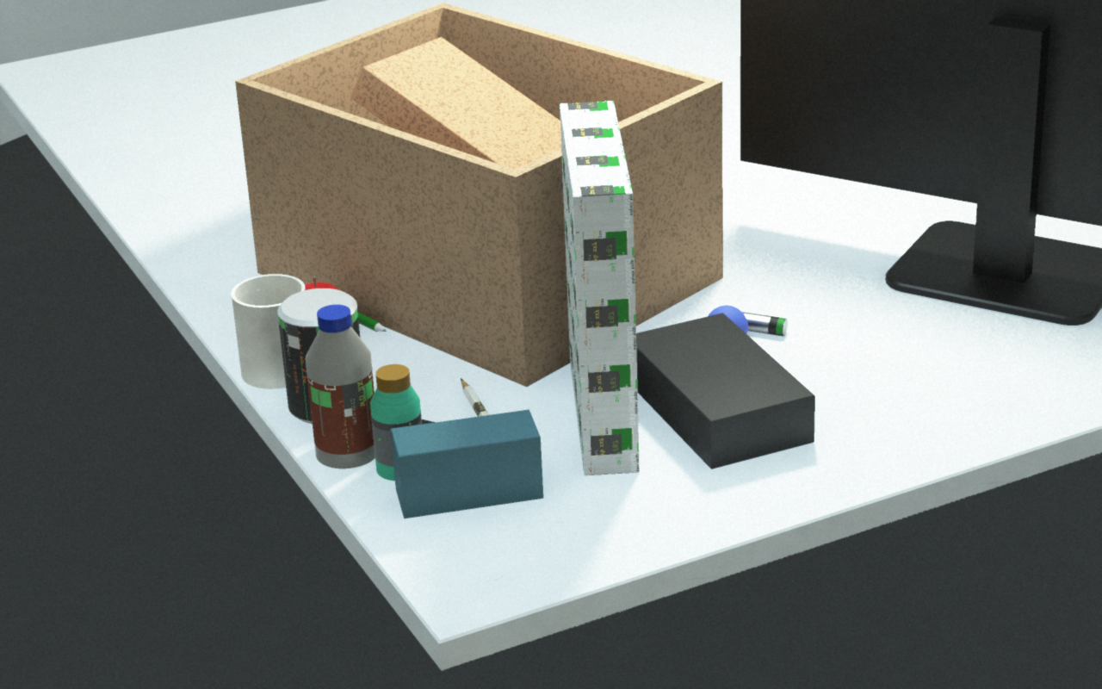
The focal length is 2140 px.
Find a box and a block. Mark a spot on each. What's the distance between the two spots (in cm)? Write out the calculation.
Box: at (457, 105), depth ≈ 214.7 cm
Block: at (467, 463), depth ≈ 184.3 cm
Difference across the image ≈ 34.4 cm
Depth difference = 214.7 - 184.3 = 30.4 cm
Total distance = √(difference across the image² + depth difference²) = √(34.4² + 30.4²) = 45.9 cm
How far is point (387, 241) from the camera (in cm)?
212.0
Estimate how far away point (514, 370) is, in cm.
205.8
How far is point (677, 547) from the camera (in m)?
1.80
